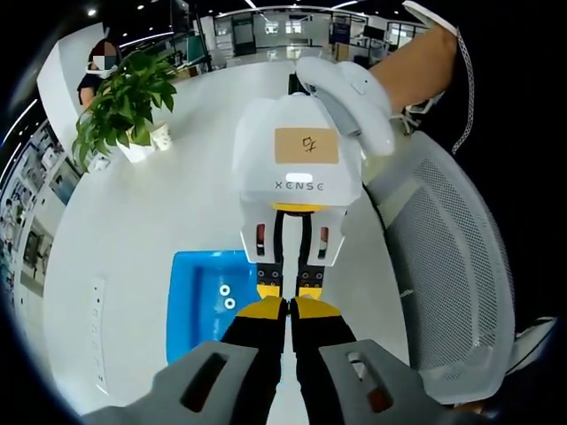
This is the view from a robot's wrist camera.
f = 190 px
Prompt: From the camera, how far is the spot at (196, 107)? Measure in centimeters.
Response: Roughly 64 cm

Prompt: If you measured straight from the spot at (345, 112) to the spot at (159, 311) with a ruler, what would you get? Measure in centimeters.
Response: Roughly 35 cm

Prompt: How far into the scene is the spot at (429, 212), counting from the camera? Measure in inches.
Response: Roughly 10 in

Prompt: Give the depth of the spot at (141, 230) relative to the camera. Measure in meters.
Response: Roughly 0.31 m

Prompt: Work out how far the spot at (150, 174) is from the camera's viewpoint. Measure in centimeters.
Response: Roughly 41 cm

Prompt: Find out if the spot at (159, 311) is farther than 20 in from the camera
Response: No

